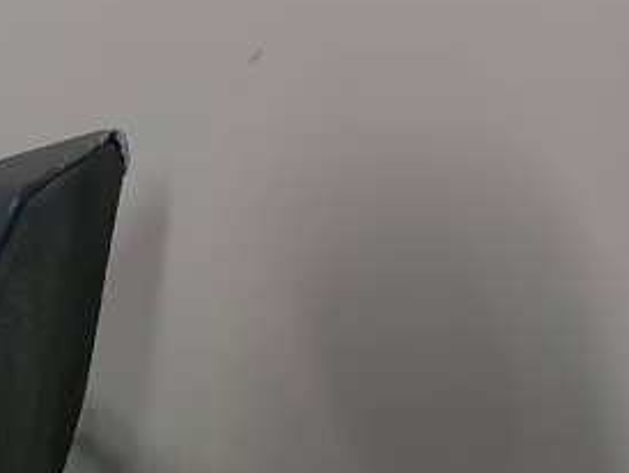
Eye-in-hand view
Q1. Is pixel (513, 345) more than 7 centimetres from where the picture was taken?
a: No
b: Yes
A1. b

Q2. Camera-to-pixel (568, 393) range?
a: 4.4 centimetres
b: 7.0 centimetres
c: 11.2 centimetres
A2. c

Q3. How much distance separates the camera from pixel (412, 288)?
a: 11.8 centimetres
b: 25.0 centimetres
A3. a

Q4. From the viewpoint of this shot, is pixel (412, 350) under 9 centimetres away?
a: Yes
b: No
A4. b

Q5. From pixel (513, 345), how far is pixel (412, 288)?
A5. 1.4 centimetres

Q6. Pixel (460, 164) — depth?
a: 7.0 centimetres
b: 12.6 centimetres
c: 3.9 centimetres
d: 22.8 centimetres
A6. b

Q7. What is the distance between the camera and pixel (570, 324)?
a: 3.2 centimetres
b: 11.6 centimetres
c: 22.1 centimetres
d: 6.1 centimetres
A7. b

